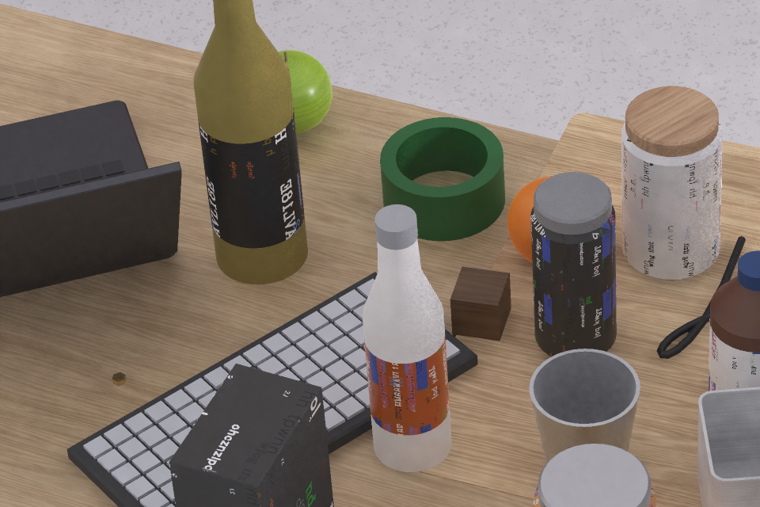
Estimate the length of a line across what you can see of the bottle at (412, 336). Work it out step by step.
Physical size ~ 5.9 cm
Edges: (364, 341), (444, 334)
Size in the image = sqrt((444 - 364)**2 + (341 - 334)**2) = 80 px
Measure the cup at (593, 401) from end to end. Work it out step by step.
Physical size ~ 8.1 cm
Edges: (533, 409), (639, 395)
Size in the image = sqrt((639 - 533)**2 + (409 - 395)**2) = 107 px
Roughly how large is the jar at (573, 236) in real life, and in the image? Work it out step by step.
Physical size ~ 14.3 cm
Edges: (571, 172), (577, 348)
Size in the image = sqrt((577 - 571)**2 + (348 - 172)**2) = 176 px
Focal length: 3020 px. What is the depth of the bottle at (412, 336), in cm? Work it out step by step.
Distance = focal length * physical size / size in the image = 3020 * 5.9 / 80 = 222.7 cm
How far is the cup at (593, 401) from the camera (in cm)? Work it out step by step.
Distance = focal length * physical size / size in the image = 3020 * 8.1 / 107 = 228.6 cm
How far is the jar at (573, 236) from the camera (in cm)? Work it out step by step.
Distance = focal length * physical size / size in the image = 3020 * 14.3 / 176 = 245.4 cm
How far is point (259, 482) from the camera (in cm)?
207.4
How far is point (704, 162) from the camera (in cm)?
235.2
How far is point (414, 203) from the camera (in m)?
2.466
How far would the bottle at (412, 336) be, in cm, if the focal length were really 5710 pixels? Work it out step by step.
Distance = focal length * physical size / size in the image = 5710 * 5.9 / 80 = 421.1 cm
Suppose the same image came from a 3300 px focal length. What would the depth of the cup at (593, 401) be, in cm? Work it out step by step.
Distance = focal length * physical size / size in the image = 3300 * 8.1 / 107 = 249.8 cm
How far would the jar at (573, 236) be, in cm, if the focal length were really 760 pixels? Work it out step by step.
Distance = focal length * physical size / size in the image = 760 * 14.3 / 176 = 61.8 cm
